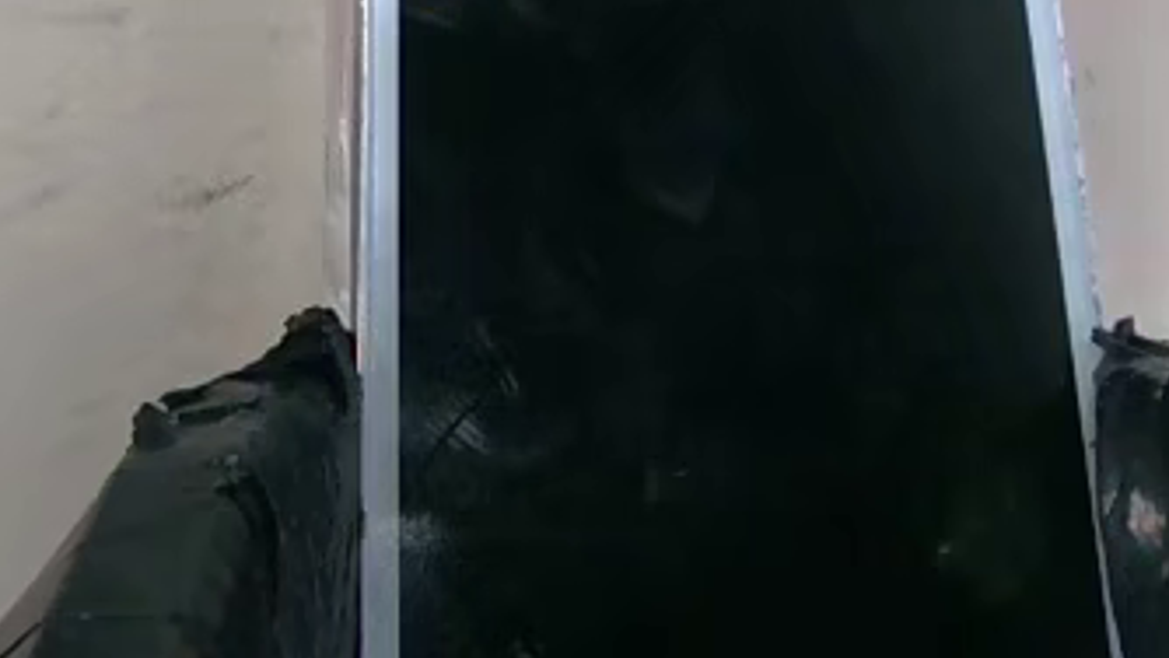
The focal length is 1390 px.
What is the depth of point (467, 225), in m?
0.100
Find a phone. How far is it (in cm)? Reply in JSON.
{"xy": [729, 201], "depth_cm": 10.2}
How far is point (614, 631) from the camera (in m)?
0.093
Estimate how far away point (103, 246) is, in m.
0.126
